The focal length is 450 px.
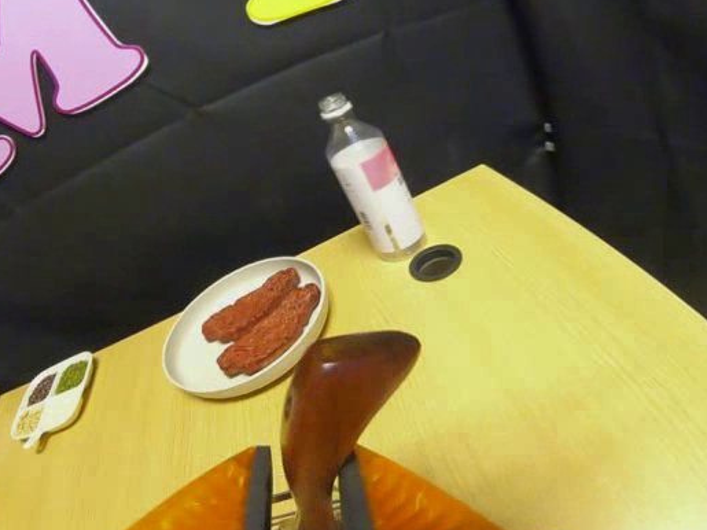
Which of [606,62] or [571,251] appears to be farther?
[606,62]

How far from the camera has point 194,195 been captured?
59.6cm

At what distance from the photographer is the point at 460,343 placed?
0.334 metres

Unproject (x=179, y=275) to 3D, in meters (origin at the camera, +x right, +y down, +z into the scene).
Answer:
(-0.271, 0.019, 0.646)

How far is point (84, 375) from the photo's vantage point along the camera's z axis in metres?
0.485

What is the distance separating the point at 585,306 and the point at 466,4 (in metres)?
0.569

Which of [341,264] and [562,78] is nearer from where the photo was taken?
[341,264]

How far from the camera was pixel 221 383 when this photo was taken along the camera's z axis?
0.392 m

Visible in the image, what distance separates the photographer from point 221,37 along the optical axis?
500mm

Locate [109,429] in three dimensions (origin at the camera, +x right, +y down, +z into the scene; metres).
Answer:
(-0.263, 0.210, 0.397)

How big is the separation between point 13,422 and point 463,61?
37.76 inches

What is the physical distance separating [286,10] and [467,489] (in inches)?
25.21

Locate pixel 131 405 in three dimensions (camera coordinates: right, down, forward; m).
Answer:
(-0.244, 0.183, 0.421)

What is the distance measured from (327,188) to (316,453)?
573 millimetres

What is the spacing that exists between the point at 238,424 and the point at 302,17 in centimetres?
57.9

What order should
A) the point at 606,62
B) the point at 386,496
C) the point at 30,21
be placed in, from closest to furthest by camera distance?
the point at 386,496 < the point at 30,21 < the point at 606,62

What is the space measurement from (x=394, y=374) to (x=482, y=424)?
0.205 m

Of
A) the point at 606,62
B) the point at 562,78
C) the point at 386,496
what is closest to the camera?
the point at 386,496

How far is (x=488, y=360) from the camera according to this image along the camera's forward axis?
31.0cm

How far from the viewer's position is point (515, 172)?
0.740 m

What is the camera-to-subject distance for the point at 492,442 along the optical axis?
25.1 centimetres

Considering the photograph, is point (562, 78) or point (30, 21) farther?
point (562, 78)

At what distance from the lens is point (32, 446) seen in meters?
0.408
